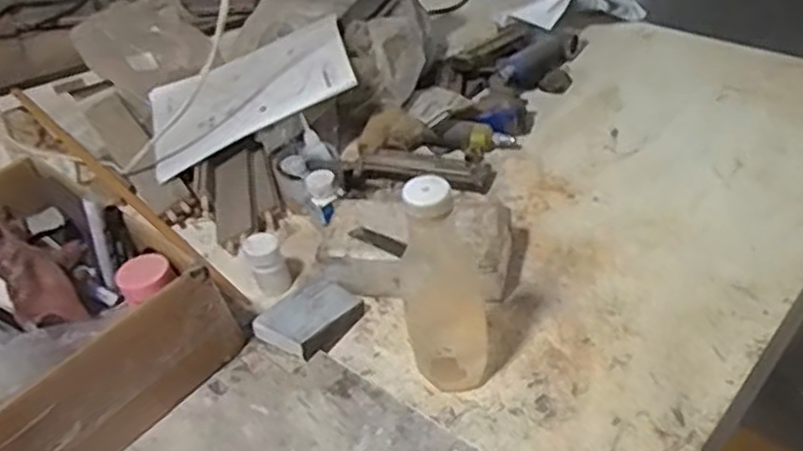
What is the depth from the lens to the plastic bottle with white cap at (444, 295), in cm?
66.3
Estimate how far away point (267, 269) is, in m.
0.82
